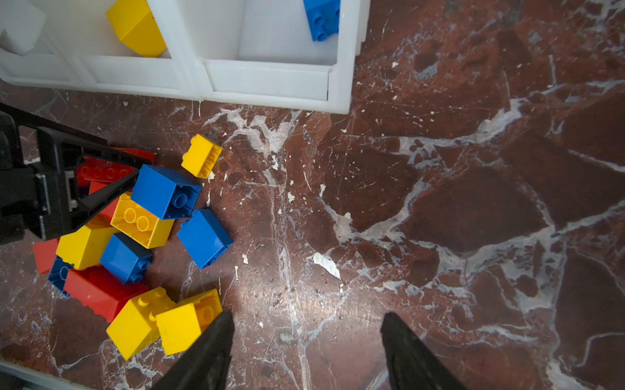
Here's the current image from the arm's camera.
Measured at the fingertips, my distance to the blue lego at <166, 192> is 0.155m.
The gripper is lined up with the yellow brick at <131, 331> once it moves 0.148m left and 0.095m down.
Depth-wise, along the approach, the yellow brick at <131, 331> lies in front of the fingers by 0.060m.
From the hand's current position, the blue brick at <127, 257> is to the left.
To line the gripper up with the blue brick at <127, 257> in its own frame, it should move 0.170m left and 0.058m down.
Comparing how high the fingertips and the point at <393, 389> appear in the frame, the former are higher.
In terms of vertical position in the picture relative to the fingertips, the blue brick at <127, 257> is further up.
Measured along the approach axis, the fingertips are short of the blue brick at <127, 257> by 0.105m.
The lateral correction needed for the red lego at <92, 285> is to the left.
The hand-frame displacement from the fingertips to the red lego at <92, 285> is 0.194m left, 0.072m down and 0.086m forward.
